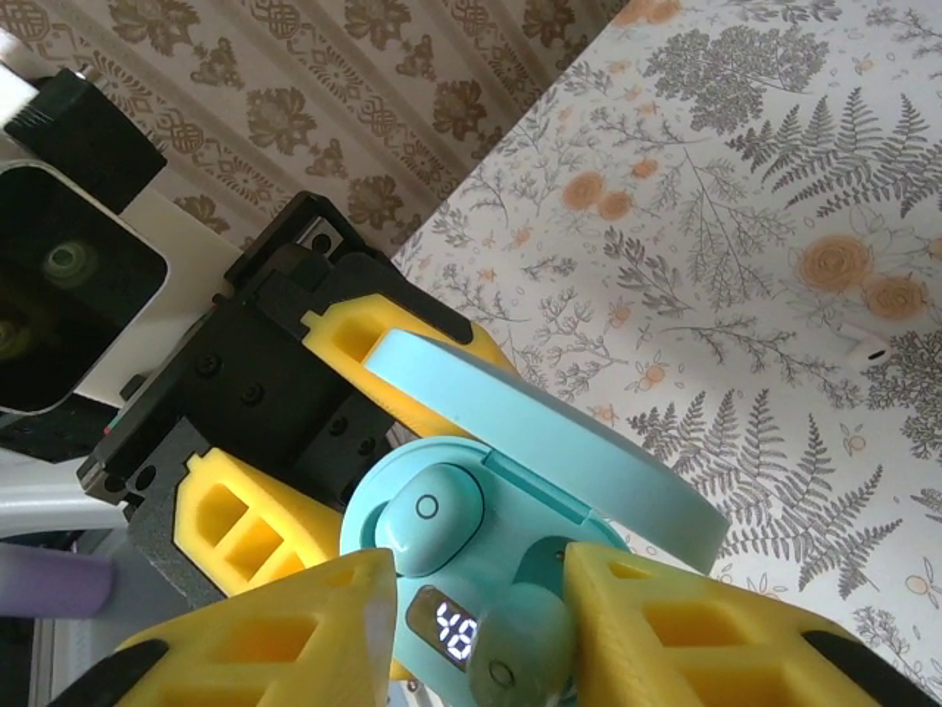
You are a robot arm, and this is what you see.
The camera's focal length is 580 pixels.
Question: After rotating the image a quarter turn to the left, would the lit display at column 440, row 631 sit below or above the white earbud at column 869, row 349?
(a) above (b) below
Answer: b

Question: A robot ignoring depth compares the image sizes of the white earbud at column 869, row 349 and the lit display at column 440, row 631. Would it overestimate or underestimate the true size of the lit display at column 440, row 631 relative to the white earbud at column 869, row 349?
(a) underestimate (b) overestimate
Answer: b

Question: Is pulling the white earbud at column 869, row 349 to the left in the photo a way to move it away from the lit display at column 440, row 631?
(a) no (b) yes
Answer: a

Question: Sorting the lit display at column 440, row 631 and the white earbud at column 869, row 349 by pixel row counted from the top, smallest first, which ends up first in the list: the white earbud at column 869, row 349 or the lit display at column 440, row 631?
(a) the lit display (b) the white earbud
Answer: b

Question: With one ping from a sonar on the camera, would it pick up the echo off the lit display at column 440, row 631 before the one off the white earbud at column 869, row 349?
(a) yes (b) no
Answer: a

